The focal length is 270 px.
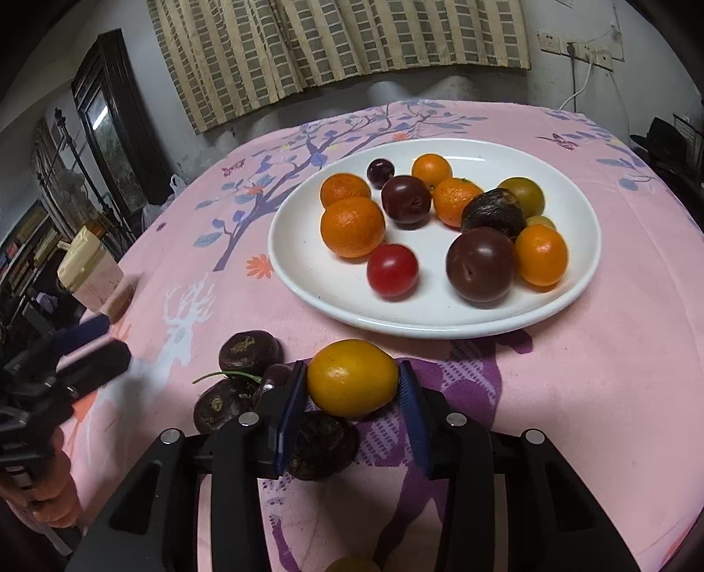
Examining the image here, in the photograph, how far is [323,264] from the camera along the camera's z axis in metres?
0.194

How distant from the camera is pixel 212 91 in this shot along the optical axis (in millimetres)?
759

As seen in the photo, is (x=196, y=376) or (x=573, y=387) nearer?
(x=573, y=387)

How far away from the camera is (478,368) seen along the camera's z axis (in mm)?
125

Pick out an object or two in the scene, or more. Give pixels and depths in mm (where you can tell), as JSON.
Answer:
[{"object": "yellow-orange fruit", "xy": [352, 377], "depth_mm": 105}, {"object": "white plate", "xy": [304, 282]}]

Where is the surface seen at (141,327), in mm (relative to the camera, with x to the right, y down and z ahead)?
(-227, 29, 224)

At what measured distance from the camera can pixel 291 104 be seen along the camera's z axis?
34.40 inches

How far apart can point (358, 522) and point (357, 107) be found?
3.699 feet

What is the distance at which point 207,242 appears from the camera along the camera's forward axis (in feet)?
0.955

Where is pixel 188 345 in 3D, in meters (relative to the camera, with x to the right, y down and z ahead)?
(-0.134, 0.037, 0.188)

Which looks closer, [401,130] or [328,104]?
[401,130]

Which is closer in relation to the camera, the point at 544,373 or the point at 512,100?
the point at 544,373

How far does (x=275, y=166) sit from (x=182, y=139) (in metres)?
1.249

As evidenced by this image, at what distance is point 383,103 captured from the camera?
2.673 ft

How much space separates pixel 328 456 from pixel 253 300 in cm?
13.4

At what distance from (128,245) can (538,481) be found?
2386 millimetres

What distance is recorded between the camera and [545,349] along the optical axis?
11.7 centimetres

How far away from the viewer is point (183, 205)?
1.390ft
